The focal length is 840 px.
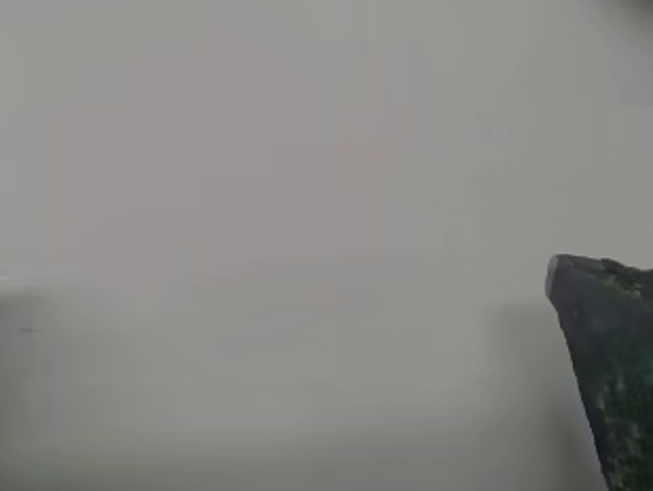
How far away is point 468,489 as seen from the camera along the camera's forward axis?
0.108 m

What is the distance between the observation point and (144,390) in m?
0.111

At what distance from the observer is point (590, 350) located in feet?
0.318

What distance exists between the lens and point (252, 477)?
0.353 ft

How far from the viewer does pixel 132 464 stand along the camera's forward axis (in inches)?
4.13

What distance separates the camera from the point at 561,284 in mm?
104

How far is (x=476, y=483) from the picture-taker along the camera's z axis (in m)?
0.108

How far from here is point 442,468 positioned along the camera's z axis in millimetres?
110
